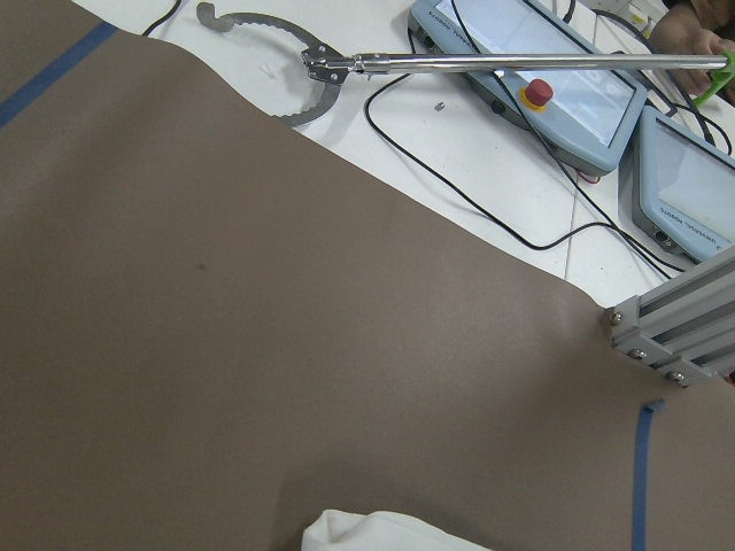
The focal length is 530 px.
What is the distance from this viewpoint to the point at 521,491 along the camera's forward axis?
0.901 ft

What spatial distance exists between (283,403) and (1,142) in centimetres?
18.2

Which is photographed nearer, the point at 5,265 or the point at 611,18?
the point at 5,265

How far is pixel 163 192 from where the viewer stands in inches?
10.77

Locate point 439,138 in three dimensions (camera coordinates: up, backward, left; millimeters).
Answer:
(147, -558, -74)

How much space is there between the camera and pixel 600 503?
0.958ft

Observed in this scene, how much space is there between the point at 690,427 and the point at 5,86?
0.447 m

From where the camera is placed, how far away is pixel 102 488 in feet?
0.664

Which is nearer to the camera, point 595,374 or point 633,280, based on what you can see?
point 595,374

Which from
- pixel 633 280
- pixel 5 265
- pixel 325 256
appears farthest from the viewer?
pixel 633 280

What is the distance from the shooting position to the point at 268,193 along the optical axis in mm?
300

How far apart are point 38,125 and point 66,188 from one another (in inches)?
1.57

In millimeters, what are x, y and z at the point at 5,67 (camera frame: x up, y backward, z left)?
(109, -273, 187)

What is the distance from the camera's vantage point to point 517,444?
287 millimetres

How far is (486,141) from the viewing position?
58.7 cm

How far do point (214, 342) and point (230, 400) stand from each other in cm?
2.8

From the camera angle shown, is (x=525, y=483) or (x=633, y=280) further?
(x=633, y=280)

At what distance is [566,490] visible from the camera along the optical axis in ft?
0.940

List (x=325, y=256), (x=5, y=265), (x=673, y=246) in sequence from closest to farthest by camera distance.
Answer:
1. (x=5, y=265)
2. (x=325, y=256)
3. (x=673, y=246)

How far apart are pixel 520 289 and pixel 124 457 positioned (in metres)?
0.244

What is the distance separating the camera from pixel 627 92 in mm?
709

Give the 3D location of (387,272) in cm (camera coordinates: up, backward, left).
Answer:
(0.3, -30.7, -1.1)

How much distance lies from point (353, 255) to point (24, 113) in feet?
0.593
